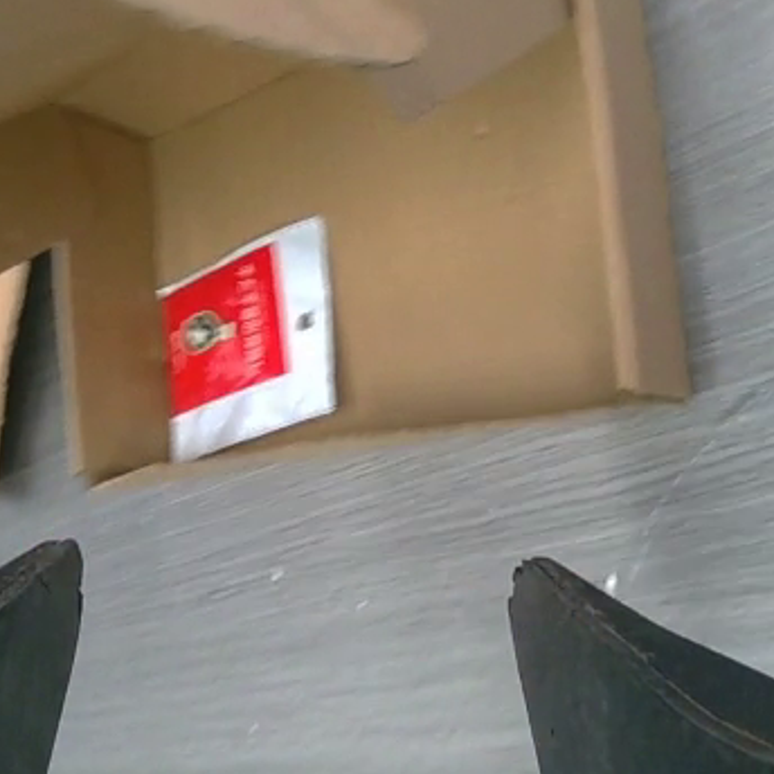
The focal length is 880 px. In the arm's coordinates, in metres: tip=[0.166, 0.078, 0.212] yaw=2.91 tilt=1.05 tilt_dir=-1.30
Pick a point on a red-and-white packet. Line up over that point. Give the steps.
Red-and-white packet: pixel (248, 322)
Going straight down, the gripper lands at: (670, 514)
Gap right in the image ≈ -0.192 m
Gap up in the image ≈ 0.080 m
Image right, in the arm's axes = (cos(yaw), sin(yaw)) = (cos(2.91), sin(2.91)) = (-0.973, 0.230)
Image up, in the arm's axes = (-sin(yaw), cos(yaw)) = (-0.230, -0.973)
Move = gap right * image right + gap up * image up = -0.192 * (-0.973, 0.230) + 0.080 * (-0.230, -0.973) = (0.168, -0.122) m
New position = tip + move = (0.166, 0.078) + (0.168, -0.122) = (0.334, -0.044) m
Length of the move = sqrt(0.168^2 + (-0.122)^2) = 0.208 m
Lined up already (within 0.02 m)? 0.208 >= 0.02, so no
